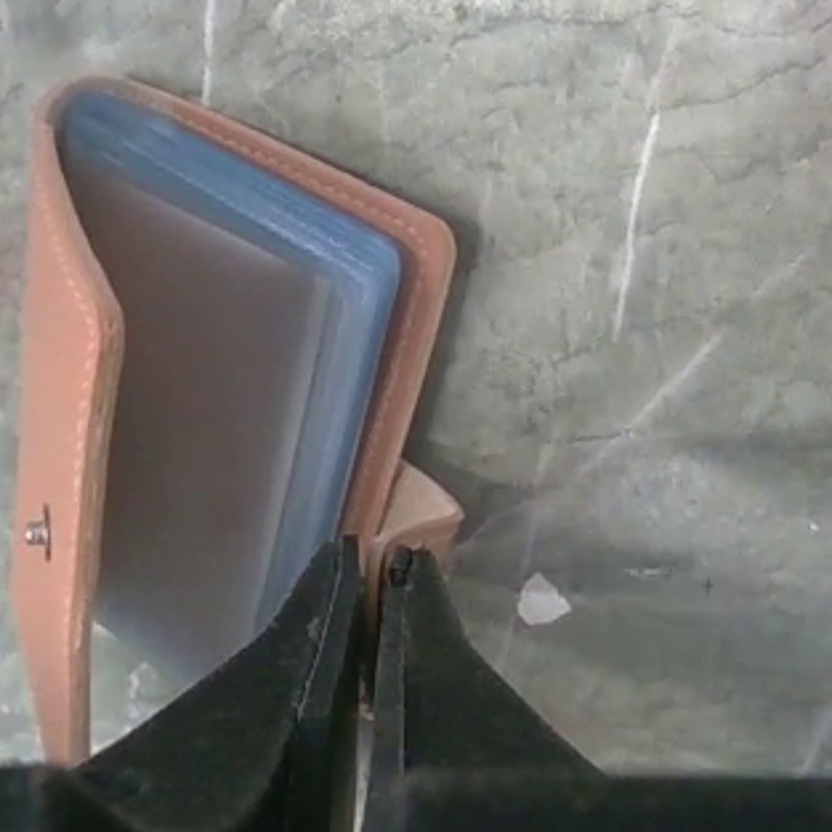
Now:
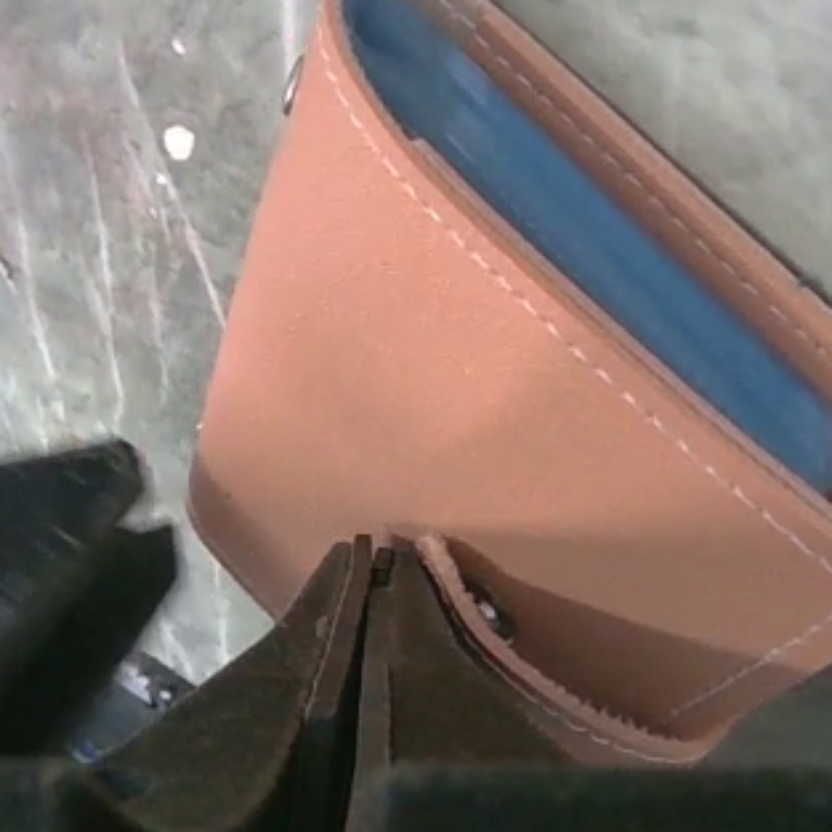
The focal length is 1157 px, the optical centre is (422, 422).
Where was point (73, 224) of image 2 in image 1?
out of view
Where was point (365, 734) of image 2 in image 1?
on the gripper
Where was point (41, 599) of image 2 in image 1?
moved
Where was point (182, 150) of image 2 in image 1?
hidden
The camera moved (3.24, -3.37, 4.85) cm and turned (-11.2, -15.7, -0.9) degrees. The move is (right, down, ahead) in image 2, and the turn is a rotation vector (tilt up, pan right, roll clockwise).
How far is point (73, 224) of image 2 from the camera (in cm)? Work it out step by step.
In image 1: out of view, so can't triangulate
Depth: about 20.6 cm
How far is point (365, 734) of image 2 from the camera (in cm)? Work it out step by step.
In image 1: it moves with the camera, so can't triangulate
Depth: about 8.4 cm
